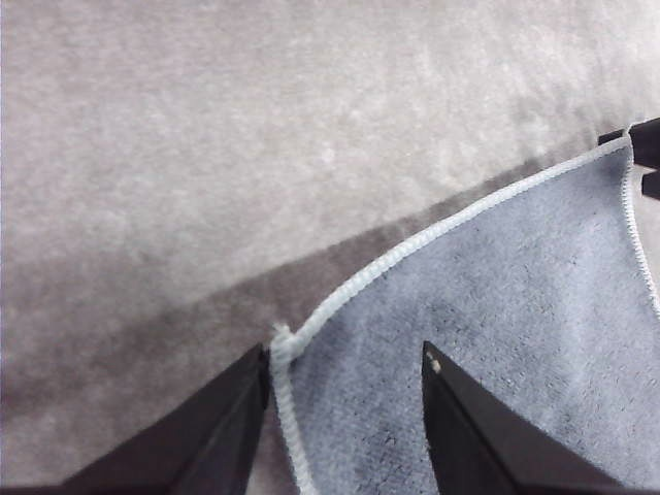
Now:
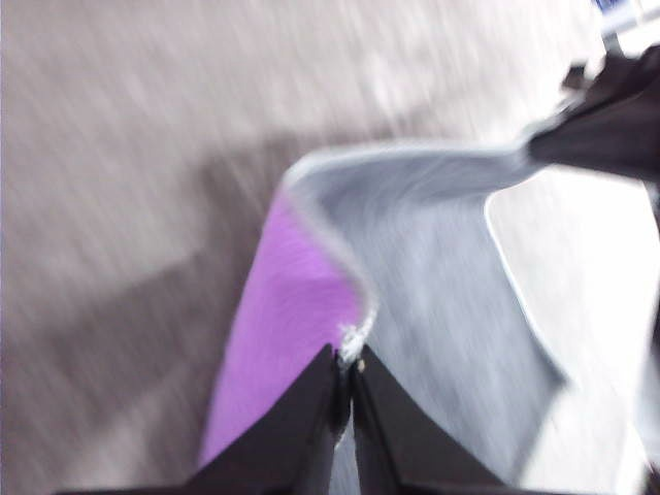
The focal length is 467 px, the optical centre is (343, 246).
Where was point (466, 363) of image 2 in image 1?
[624, 456]
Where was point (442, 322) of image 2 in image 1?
[599, 407]
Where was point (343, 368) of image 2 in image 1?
on the gripper
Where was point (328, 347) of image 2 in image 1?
on the gripper
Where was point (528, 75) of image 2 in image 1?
out of view
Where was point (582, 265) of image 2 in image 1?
out of view
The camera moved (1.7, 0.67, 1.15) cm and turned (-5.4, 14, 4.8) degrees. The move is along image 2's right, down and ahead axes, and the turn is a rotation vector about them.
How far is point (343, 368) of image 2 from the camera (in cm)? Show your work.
In image 1: it moves with the camera, so can't triangulate
Depth ≈ 11.2 cm
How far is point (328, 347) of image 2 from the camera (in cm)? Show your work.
In image 1: it moves with the camera, so can't triangulate
Depth ≈ 12.4 cm
